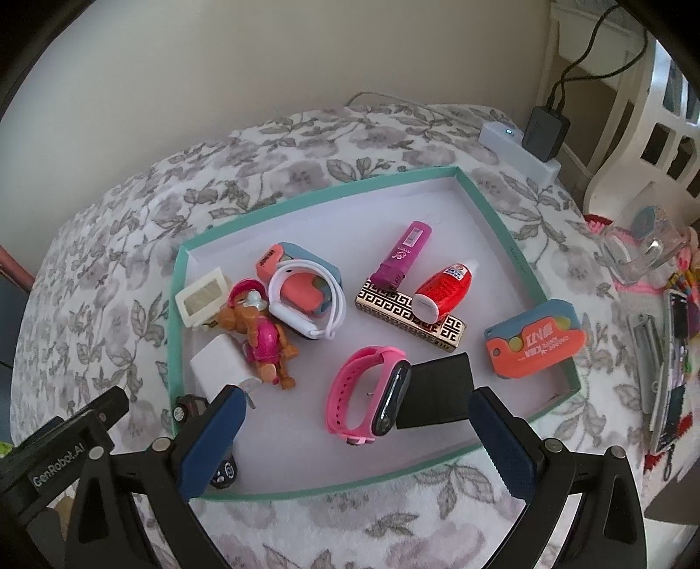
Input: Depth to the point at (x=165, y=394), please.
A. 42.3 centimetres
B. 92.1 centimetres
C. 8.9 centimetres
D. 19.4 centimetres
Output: D
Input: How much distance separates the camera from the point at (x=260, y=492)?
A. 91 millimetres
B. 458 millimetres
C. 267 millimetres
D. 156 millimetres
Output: D
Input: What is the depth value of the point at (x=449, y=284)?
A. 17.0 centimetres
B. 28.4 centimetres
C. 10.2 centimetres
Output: A
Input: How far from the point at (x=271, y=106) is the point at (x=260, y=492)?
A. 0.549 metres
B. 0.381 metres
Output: A
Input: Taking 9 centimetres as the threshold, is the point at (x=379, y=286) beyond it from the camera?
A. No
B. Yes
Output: B
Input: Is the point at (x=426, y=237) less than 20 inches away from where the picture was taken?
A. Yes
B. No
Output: A
